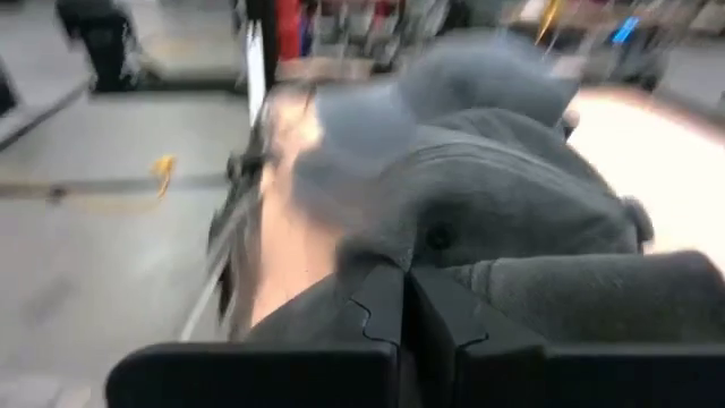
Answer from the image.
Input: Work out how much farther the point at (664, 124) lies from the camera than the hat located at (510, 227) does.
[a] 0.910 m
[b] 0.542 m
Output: [b]
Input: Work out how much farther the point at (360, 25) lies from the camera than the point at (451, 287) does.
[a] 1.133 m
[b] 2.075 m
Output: [b]
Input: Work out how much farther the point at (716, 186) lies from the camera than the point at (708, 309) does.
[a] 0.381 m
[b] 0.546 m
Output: [a]
